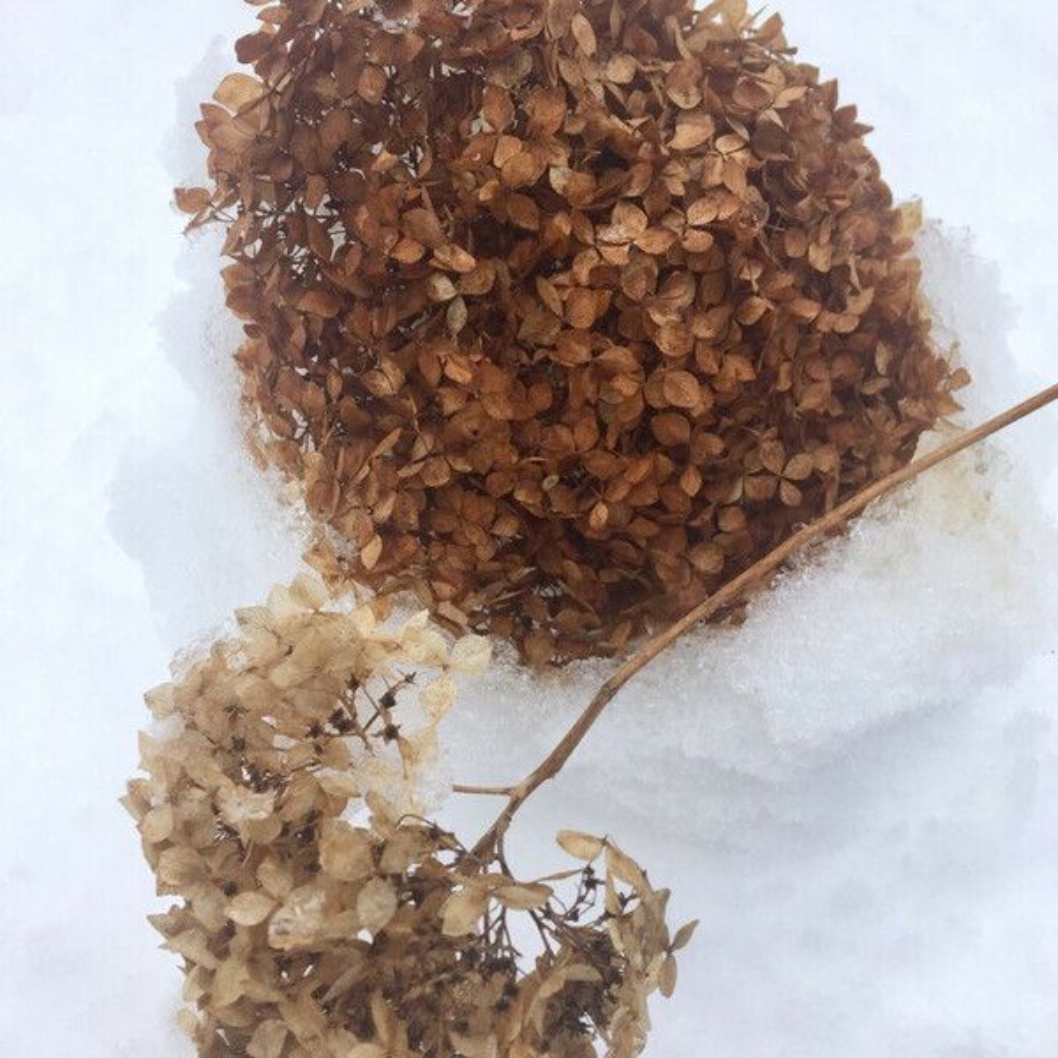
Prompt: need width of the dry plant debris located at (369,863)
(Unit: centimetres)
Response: Somewhere near 14.0 cm.

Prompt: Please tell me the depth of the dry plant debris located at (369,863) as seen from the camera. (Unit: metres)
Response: Estimated at 0.535 m.

